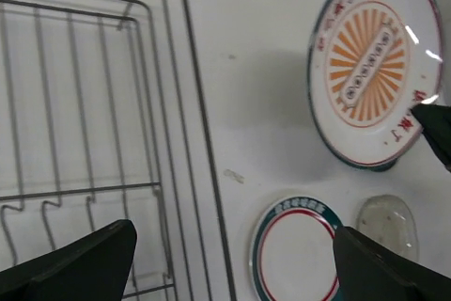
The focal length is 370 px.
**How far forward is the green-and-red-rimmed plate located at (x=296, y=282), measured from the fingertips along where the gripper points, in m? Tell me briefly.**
It's 0.140 meters.

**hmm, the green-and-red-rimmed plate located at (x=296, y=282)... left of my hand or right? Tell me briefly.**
From what I can see, right.

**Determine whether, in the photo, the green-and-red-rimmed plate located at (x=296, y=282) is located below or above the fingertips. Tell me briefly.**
In the photo, the green-and-red-rimmed plate located at (x=296, y=282) is below the fingertips.

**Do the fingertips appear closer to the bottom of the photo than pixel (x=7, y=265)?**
No.

